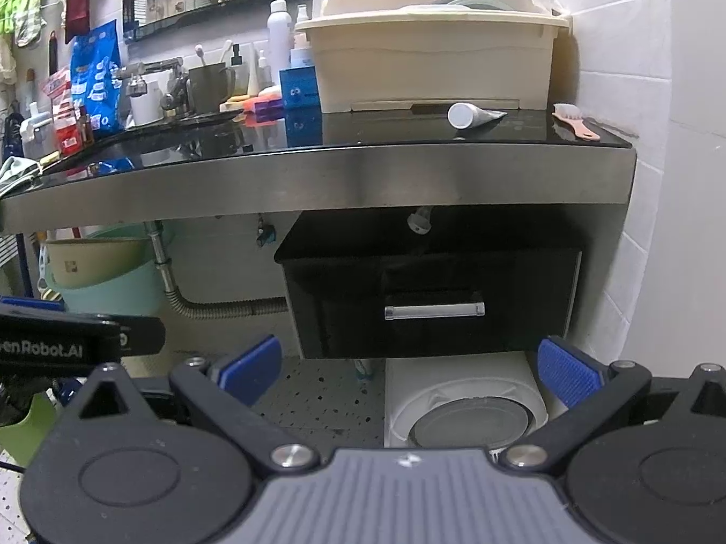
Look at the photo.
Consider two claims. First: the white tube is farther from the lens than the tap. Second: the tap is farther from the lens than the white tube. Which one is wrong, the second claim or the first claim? the first claim
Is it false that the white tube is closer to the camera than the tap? no
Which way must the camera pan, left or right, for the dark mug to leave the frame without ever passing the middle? right
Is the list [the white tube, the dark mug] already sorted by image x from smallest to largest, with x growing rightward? no
